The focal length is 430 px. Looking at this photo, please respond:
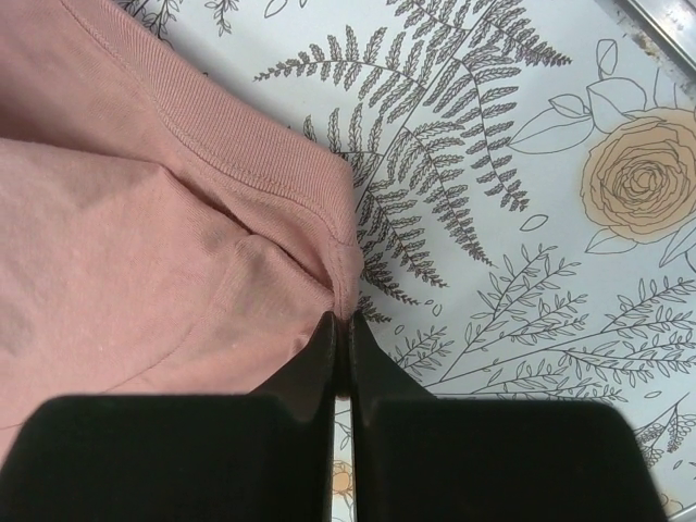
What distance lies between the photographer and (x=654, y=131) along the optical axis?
0.425ft

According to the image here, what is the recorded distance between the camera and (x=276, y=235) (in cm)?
15.5

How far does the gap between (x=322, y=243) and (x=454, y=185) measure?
0.050 metres

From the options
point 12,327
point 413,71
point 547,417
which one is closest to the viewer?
point 547,417

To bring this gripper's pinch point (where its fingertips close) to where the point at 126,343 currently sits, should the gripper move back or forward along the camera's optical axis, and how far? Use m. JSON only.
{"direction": "forward", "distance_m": 0.033}

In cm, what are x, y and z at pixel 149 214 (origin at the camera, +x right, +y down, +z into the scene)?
(-7.5, -1.9, 16.0)

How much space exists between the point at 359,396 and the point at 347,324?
52 millimetres

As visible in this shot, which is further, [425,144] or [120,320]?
[120,320]

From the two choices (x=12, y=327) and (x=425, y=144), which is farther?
(x=12, y=327)

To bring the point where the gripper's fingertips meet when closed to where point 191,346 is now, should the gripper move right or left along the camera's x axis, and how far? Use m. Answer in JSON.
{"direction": "left", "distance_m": 0.063}

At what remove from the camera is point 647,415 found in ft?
0.538

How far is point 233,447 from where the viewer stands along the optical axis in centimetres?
3.2

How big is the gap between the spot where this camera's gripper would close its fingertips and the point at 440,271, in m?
0.040

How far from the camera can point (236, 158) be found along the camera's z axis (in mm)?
147

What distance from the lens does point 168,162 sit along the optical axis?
0.507 ft

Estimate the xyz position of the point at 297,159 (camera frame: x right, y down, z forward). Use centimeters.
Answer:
(-1.7, -3.6, 14.4)

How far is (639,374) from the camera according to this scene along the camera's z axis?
6.24 inches

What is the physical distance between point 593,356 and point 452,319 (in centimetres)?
5.4

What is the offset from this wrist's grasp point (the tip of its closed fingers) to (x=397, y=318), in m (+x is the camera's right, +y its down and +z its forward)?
(0.020, 0.001, 0.016)

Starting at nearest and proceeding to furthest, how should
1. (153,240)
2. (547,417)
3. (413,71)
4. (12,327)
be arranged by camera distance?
1. (547,417)
2. (413,71)
3. (153,240)
4. (12,327)

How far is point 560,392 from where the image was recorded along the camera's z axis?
0.545ft

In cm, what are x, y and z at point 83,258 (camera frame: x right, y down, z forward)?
(-10.7, -0.3, 17.1)

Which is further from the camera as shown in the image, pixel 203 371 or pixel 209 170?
pixel 203 371

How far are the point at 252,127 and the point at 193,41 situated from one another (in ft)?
0.111

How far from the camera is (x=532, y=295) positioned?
0.505 feet

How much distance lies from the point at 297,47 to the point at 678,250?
0.142 meters

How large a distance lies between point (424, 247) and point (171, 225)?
0.308 ft
